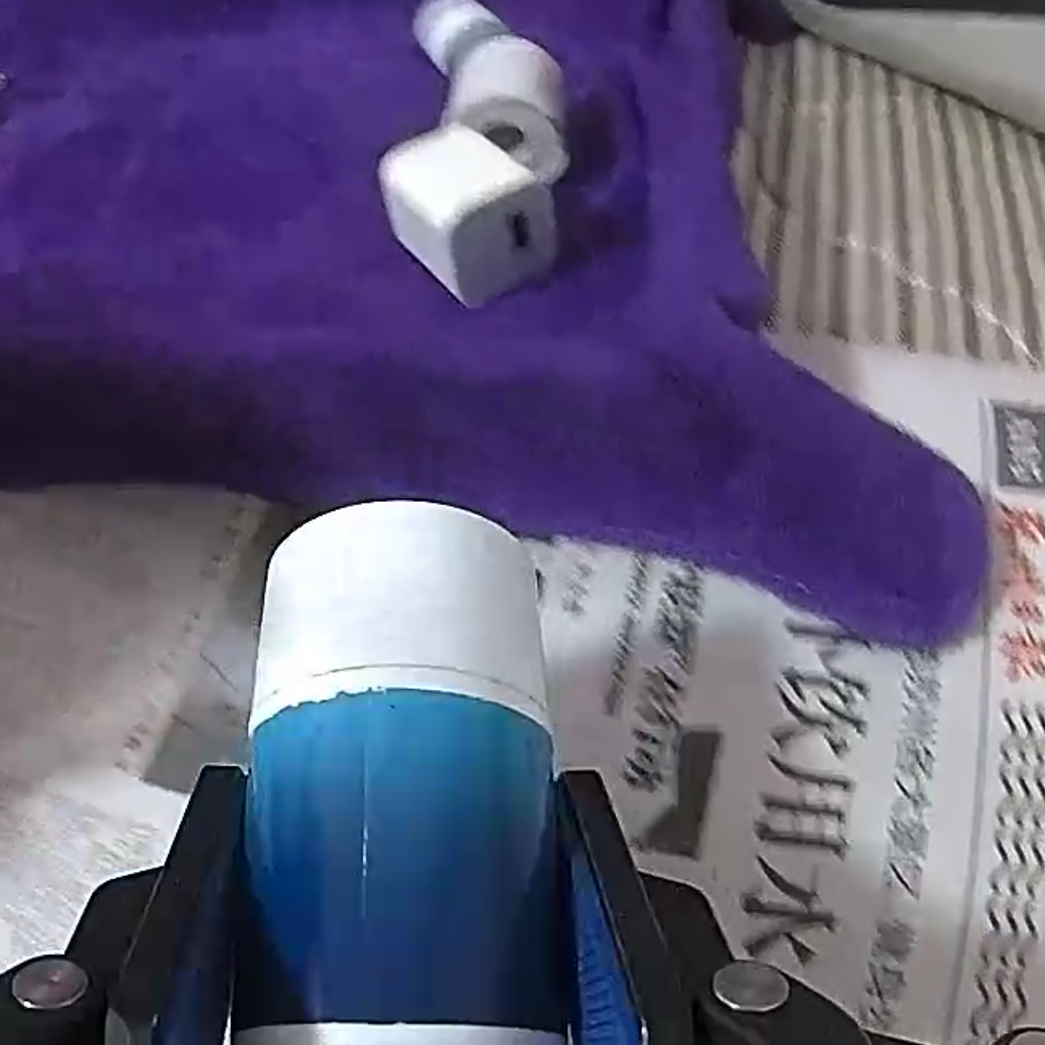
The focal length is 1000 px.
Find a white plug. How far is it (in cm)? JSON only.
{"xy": [465, 207], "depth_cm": 19.4}
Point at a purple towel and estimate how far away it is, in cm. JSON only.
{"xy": [170, 279], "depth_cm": 23.9}
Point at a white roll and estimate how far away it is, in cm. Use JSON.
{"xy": [510, 91], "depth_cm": 21.5}
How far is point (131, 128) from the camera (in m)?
0.288
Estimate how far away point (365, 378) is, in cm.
16.6
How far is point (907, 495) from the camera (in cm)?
14.4
